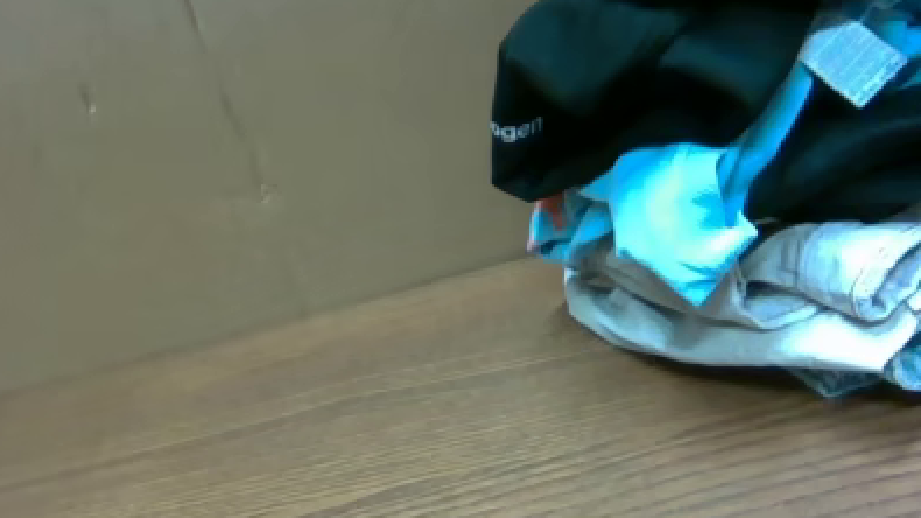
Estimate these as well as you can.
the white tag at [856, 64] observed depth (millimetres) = 348
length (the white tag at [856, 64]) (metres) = 0.041
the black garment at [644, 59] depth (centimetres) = 35.4
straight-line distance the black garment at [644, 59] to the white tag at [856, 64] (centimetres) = 9.7
